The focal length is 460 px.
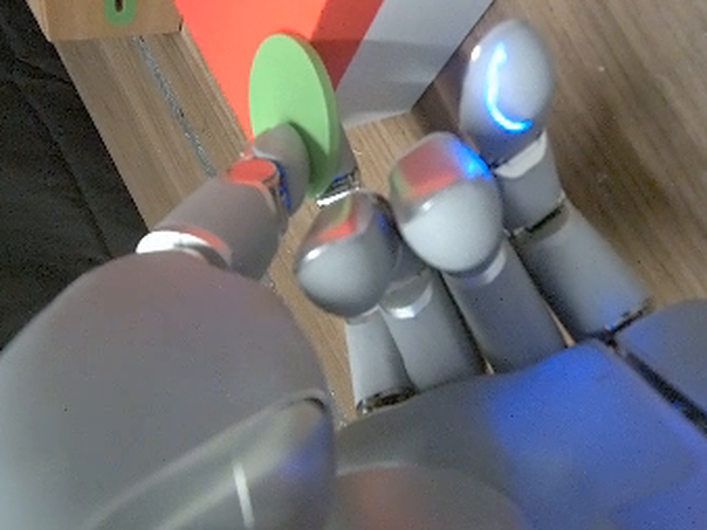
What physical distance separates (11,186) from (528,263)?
2.430 feet

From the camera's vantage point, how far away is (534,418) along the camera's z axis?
68 mm

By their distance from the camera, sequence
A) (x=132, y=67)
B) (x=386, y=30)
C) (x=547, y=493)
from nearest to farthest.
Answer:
(x=547, y=493) → (x=386, y=30) → (x=132, y=67)

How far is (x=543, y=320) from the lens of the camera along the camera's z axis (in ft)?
0.31

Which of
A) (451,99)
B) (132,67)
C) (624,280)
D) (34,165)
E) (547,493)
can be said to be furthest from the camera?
(34,165)

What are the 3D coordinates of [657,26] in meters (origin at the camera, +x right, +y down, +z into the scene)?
(0.093, -0.067, 0.133)

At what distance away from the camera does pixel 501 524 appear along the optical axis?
5.6 cm

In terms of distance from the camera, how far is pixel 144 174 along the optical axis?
0.57 m

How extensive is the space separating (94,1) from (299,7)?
0.821ft

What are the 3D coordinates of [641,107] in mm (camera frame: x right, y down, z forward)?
(94, -47, 143)

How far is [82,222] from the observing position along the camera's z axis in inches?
26.36

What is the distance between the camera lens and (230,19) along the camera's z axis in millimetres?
173

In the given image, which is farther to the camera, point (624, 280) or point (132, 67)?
point (132, 67)

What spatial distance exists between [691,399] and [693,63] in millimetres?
113

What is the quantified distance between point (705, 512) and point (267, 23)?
16.0cm

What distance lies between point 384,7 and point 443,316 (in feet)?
0.31

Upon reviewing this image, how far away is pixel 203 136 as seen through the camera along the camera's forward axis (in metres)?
0.40

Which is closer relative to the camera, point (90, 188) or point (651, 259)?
point (651, 259)

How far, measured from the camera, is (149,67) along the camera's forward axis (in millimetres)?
442

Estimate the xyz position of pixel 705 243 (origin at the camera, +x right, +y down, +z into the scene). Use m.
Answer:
(0.115, -0.007, 0.141)

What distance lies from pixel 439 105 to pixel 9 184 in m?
0.66

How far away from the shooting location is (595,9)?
0.14 metres

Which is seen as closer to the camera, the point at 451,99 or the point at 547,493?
the point at 547,493
